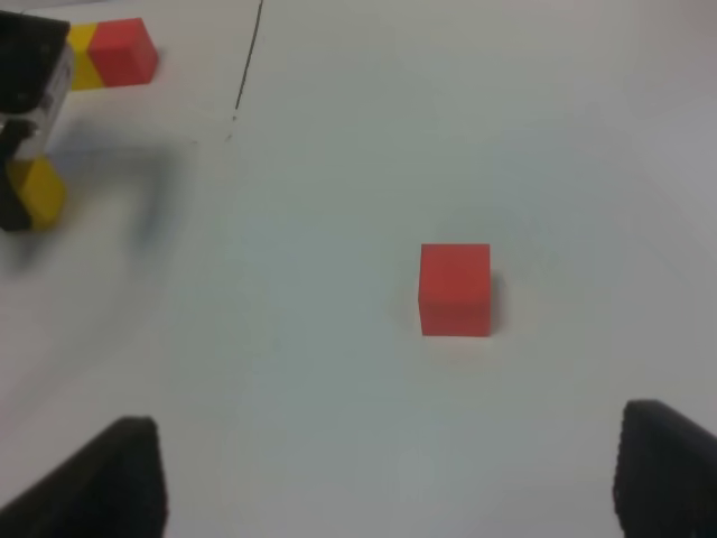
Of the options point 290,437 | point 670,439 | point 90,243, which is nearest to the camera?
point 670,439

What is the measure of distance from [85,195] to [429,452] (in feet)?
1.06

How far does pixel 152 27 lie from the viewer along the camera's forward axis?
64.9cm

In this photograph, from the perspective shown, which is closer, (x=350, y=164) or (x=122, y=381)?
(x=122, y=381)

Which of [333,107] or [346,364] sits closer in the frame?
[346,364]

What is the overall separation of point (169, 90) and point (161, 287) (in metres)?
0.21

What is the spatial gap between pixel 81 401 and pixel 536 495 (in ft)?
0.86

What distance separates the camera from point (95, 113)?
575mm

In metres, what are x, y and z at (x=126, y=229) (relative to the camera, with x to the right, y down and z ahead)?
(-0.167, -0.029, 0.488)

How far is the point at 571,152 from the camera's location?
48.8cm

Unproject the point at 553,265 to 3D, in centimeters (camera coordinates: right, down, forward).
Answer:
(12.1, -0.3, 42.9)

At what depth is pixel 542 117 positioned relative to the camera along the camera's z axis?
0.52m

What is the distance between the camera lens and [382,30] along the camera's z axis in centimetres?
60.6

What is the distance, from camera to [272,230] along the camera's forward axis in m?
0.47

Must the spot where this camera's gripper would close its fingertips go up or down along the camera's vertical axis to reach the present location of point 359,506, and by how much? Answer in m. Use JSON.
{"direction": "down", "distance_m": 0.090}

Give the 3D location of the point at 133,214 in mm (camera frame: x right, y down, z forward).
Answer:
(-164, -40, 497)

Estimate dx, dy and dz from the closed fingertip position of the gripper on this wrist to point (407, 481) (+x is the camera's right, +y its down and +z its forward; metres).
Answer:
(0.021, 0.079, 0.233)

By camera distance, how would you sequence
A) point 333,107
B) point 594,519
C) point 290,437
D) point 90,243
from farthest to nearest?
point 333,107 → point 90,243 → point 290,437 → point 594,519

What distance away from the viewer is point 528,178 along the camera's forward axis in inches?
18.79

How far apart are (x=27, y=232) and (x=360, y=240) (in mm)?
243

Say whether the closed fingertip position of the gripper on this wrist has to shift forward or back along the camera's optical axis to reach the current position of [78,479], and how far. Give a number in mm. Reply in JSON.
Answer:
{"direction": "back", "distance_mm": 26}

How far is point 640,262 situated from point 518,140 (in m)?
0.13

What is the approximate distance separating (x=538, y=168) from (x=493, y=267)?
0.310 ft

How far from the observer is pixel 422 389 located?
38.5 cm

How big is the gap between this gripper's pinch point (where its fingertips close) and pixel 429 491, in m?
0.25

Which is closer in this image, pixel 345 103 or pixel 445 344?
pixel 445 344

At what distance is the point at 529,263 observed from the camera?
0.43 meters
